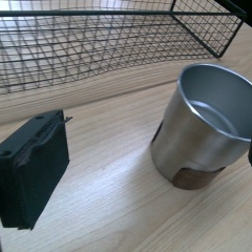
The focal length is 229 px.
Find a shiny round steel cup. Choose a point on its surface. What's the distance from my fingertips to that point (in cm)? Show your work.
Where the fingertips would meet: at (165, 130), depth: about 11.2 cm
Shiny round steel cup: at (208, 123), depth: about 14.0 cm
Ahead = object depth - fingertip depth = 14.0 - 11.2 = 2.8 cm
Right of the fingertips: about 2.9 cm
Down from the fingertips: about -0.4 cm
Total distance = sqrt(ahead^2 + right^2 + down^2) = sqrt(2.8^2 + 2.9^2 + (-0.4)^2) = 4.1 cm
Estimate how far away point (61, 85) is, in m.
0.243
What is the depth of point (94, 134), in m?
0.214
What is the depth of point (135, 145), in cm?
22.0
